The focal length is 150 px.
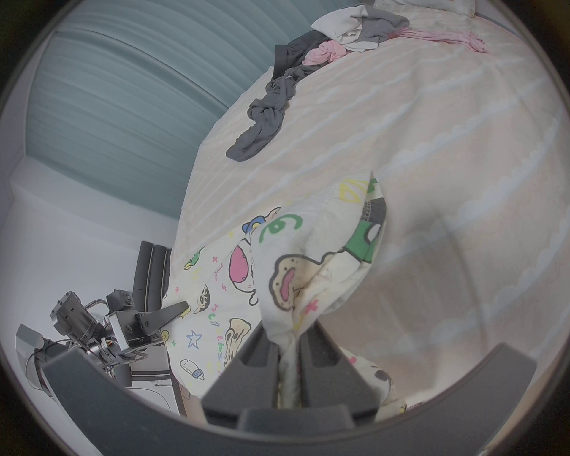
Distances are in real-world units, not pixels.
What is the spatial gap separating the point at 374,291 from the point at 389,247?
0.133ft

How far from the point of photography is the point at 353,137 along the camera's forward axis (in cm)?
17.8

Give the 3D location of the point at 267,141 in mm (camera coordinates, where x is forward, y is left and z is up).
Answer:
(309, 38, 190)

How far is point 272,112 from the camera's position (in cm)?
30.8

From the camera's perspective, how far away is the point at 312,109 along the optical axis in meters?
0.26

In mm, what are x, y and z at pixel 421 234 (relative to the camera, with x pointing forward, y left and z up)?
(104, -116, -5)

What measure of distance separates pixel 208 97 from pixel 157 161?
85.3cm

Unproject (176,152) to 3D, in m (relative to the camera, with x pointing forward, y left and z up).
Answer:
(1.263, 1.090, 0.771)

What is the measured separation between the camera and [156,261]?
150.7 centimetres

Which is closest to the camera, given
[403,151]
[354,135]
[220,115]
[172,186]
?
[403,151]

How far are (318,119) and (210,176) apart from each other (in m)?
0.44

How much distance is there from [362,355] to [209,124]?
1662 millimetres

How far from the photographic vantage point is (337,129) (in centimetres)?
20.0

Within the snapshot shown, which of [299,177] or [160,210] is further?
[160,210]

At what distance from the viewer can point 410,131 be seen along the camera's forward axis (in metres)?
0.12

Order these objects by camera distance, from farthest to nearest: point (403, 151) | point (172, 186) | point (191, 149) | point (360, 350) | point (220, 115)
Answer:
point (172, 186) > point (191, 149) > point (220, 115) > point (403, 151) > point (360, 350)

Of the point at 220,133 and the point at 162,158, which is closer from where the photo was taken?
the point at 220,133

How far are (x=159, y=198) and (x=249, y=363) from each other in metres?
2.25

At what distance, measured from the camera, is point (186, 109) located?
0.97 meters

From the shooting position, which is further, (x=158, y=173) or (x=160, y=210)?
(x=160, y=210)

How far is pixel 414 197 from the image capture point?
0.374 ft

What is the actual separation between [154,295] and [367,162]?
6.830 ft

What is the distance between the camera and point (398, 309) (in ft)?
0.32
